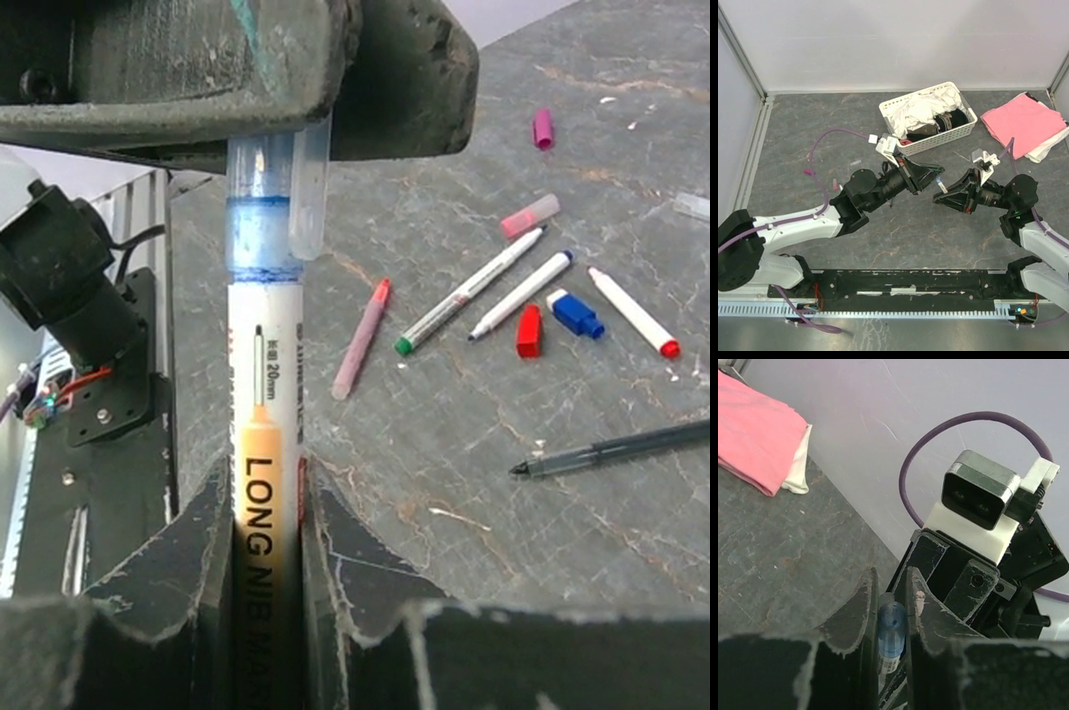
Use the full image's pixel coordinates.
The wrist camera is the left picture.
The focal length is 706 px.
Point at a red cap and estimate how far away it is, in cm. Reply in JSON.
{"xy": [528, 330], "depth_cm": 40.1}
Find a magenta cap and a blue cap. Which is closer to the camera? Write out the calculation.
Magenta cap: at (543, 126), depth ≈ 53.4 cm
Blue cap: at (572, 313), depth ≈ 39.8 cm
Depths: 39.8 < 53.4
Answer: blue cap
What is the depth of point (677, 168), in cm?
45.5
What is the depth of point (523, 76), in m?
0.611
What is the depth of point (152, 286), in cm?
62.7
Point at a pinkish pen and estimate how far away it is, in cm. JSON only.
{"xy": [360, 338], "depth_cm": 46.4}
